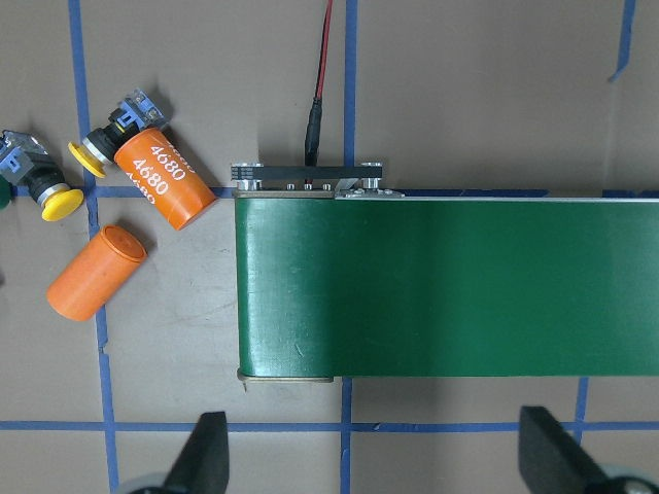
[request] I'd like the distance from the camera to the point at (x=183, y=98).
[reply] approximately 42.8 cm
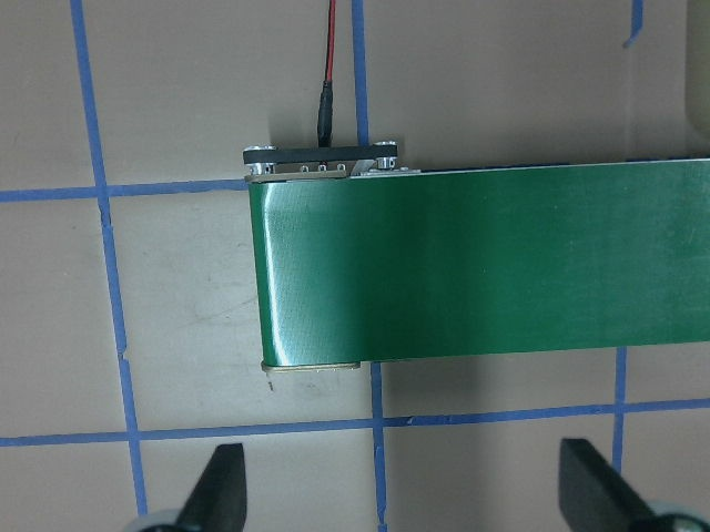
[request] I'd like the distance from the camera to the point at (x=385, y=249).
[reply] approximately 40.5 cm
